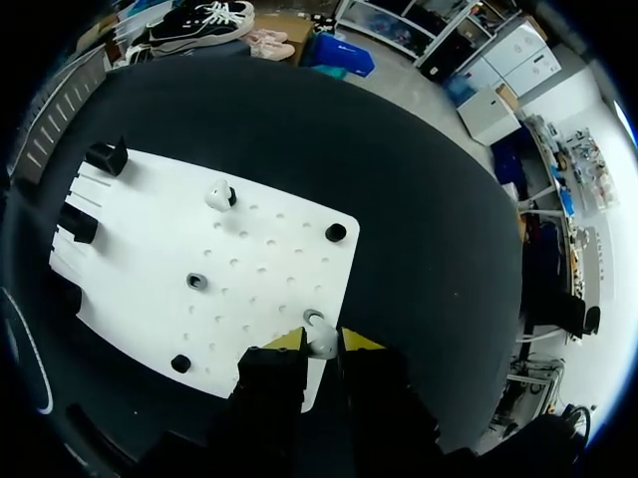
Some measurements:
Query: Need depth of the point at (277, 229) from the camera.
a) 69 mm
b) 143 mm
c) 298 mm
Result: b
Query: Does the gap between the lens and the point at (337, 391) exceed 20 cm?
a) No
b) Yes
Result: a
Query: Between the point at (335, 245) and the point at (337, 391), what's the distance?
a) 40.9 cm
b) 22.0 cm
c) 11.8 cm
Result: c
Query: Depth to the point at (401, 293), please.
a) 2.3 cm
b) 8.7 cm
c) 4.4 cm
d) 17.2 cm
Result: d
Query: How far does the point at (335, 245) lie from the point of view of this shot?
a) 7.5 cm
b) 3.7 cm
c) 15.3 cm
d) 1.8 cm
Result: c
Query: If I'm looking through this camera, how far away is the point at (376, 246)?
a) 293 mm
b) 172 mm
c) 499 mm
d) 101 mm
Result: b
